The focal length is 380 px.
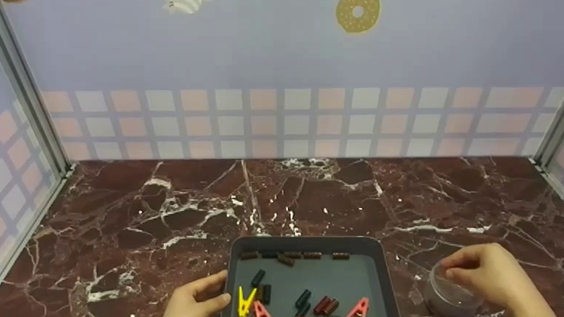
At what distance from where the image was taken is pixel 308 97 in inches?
34.47

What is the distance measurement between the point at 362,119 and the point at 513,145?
0.40 meters

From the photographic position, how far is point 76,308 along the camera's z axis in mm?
627

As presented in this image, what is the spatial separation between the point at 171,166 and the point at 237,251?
1.066 feet

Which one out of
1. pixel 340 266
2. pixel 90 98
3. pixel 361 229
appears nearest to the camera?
pixel 340 266

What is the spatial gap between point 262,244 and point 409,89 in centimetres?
47.9

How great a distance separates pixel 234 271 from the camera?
2.241 ft

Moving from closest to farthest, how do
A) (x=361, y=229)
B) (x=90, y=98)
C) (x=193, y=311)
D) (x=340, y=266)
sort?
(x=193, y=311), (x=340, y=266), (x=361, y=229), (x=90, y=98)

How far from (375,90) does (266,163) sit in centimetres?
30.7

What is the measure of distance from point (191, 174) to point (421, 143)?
1.866ft

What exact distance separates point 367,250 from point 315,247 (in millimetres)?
96

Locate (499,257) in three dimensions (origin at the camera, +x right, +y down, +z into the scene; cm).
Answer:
(29.4, 13.4, 52.3)

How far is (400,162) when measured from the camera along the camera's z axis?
0.94m

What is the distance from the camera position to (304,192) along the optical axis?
851mm

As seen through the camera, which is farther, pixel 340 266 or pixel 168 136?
pixel 168 136

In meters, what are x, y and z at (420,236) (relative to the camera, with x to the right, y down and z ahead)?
(0.272, 0.154, 0.759)

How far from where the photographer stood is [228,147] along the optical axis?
95.6cm

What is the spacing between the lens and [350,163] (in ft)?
3.06

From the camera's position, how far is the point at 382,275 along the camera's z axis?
66.2 cm

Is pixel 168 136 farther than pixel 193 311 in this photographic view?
Yes

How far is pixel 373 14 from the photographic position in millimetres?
772

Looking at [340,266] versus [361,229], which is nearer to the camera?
[340,266]

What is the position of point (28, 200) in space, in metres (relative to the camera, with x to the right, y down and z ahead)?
(-0.563, 0.092, 0.845)
